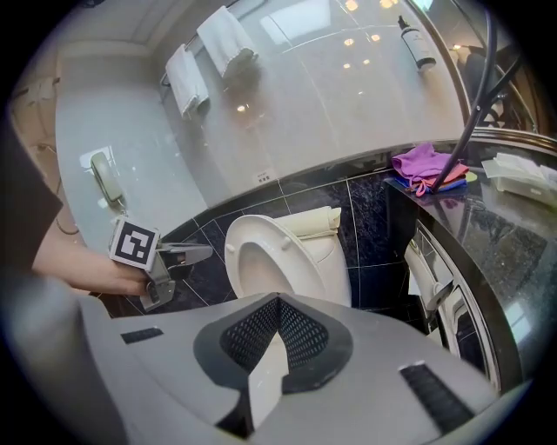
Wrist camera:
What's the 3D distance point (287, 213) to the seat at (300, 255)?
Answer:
0.247 m
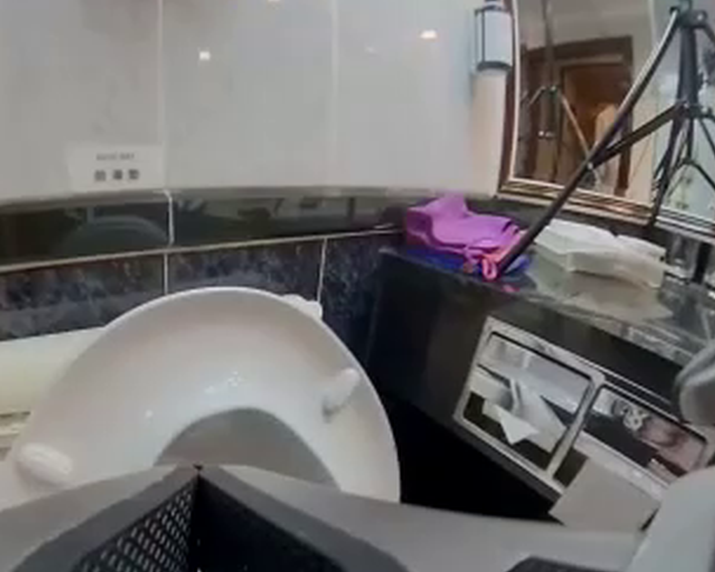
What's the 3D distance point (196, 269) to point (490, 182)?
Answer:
0.651 m
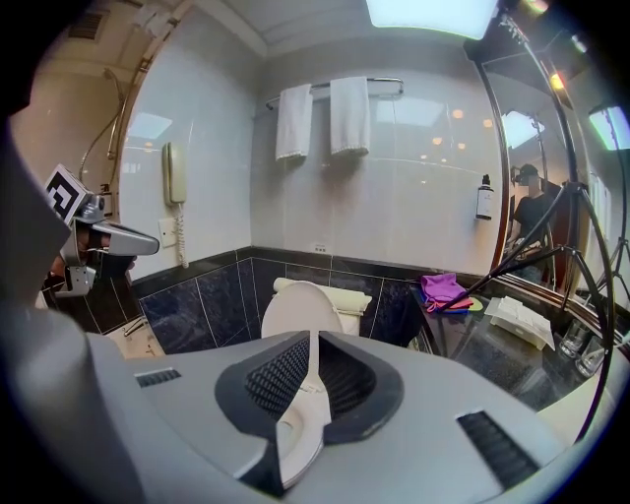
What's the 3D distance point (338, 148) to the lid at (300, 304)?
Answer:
0.571 m
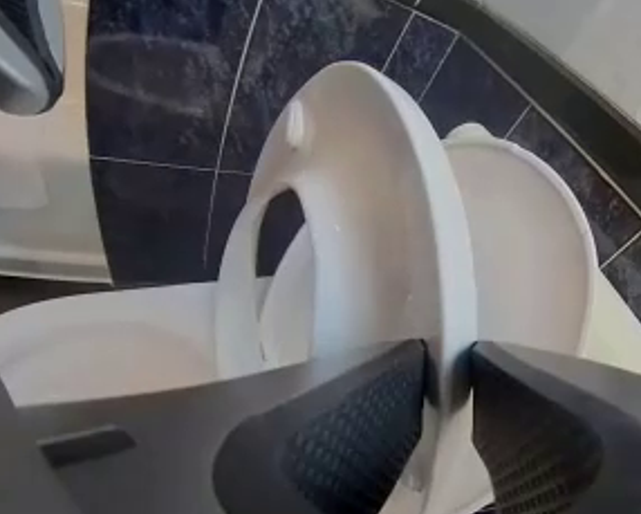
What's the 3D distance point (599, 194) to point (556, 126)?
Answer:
0.108 m
